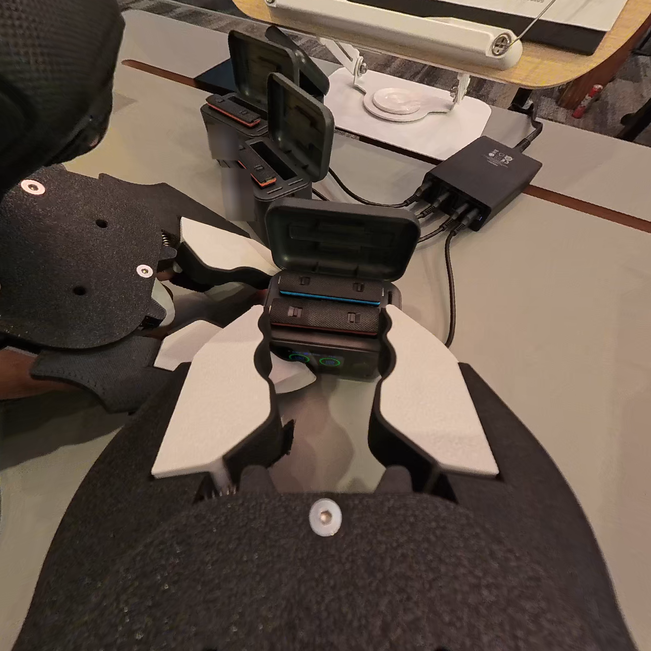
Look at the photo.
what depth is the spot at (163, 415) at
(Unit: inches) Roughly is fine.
3in.
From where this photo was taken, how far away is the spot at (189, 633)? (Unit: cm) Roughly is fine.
4cm.
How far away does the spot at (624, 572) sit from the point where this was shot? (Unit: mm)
138mm.
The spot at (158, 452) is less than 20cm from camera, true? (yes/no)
Yes.
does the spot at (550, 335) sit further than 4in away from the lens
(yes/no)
Yes.
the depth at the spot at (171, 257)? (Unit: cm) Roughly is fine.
13cm.
